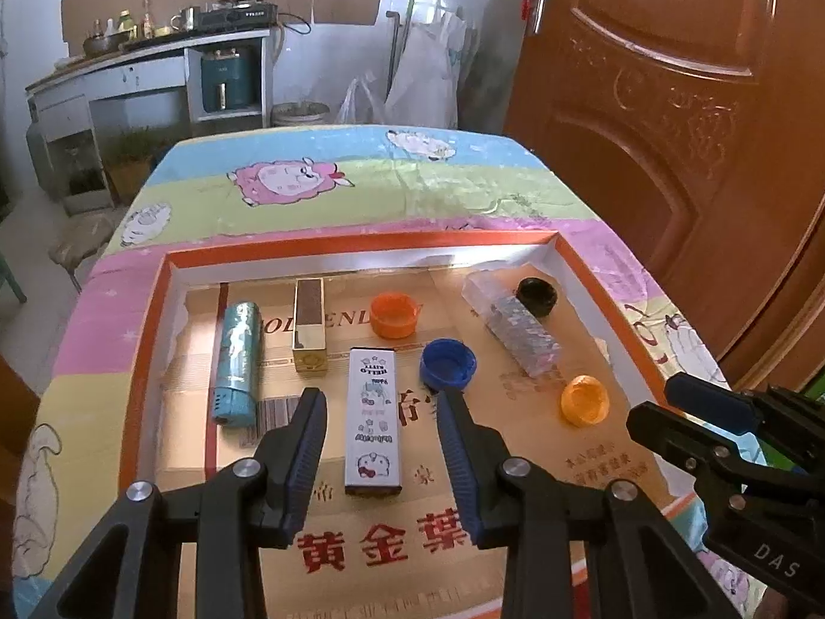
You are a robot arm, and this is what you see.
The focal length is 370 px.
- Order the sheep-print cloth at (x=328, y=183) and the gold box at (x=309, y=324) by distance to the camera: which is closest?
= gold box
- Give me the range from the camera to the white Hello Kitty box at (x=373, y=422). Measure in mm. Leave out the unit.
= 164
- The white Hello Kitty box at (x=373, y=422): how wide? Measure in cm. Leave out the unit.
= 2.4
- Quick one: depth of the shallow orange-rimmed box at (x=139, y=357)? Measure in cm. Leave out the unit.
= 15.9
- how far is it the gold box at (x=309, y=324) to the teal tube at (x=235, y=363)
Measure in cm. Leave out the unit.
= 4.6
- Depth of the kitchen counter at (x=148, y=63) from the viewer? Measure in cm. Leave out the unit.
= 99.5
